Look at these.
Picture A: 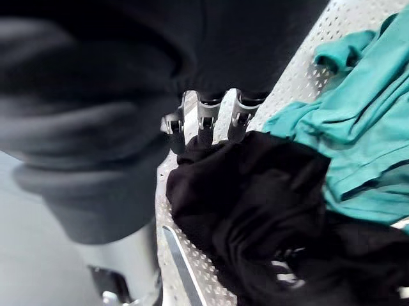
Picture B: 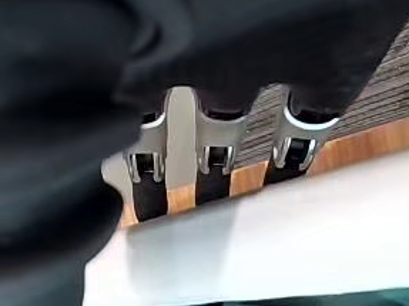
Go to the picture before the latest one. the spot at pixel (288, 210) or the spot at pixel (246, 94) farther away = The spot at pixel (288, 210).
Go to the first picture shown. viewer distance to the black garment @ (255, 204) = 20 centimetres.
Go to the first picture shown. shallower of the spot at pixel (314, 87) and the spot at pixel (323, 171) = The spot at pixel (323, 171).
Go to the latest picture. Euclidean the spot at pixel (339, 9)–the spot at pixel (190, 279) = 8 centimetres.
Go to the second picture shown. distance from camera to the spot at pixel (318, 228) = 10 centimetres.
